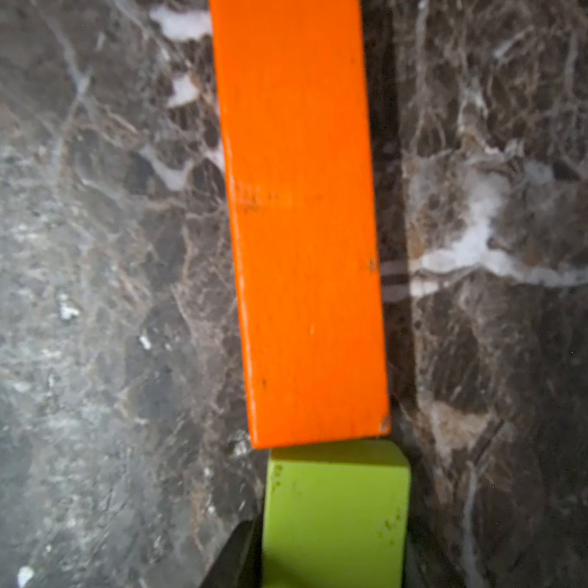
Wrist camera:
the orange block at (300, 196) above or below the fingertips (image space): above
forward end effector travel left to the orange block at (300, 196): 1.7 cm
